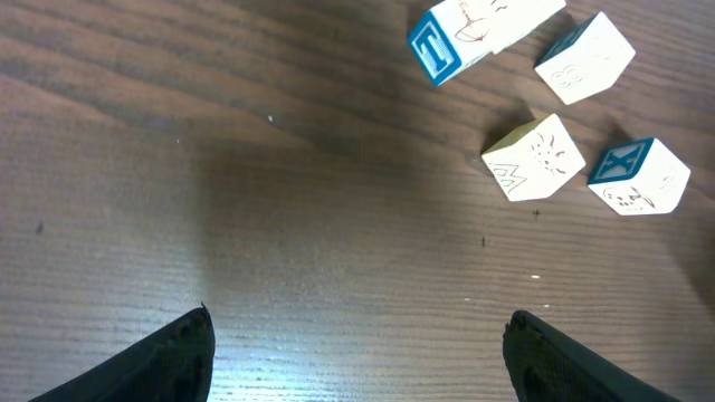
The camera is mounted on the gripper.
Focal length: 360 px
Input: Forward gap along the gripper's axis between gripper tips and the block @ (641, 174)? Reply in plain English.
Output: Estimated 10.5 centimetres.
Input: The block @ (641, 174) relative to the end effector axis, up/down, as seen from the wrist camera? Reply in plain English.
Output: Target offset 0.2 centimetres up.
Input: Lateral offset, tool tip to the block @ (641, 174)? Reply in plain English.
Output: Roughly 14.8 centimetres to the right for the block @ (641, 174).
